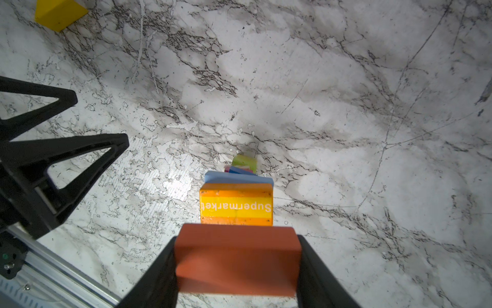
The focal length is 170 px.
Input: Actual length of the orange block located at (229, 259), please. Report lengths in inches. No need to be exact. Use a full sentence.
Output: Based on the photo, the length of the orange block located at (229, 259) is estimated at 2 inches.
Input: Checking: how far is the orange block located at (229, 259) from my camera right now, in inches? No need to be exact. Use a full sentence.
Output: The camera is separated from the orange block located at (229, 259) by 3 inches.
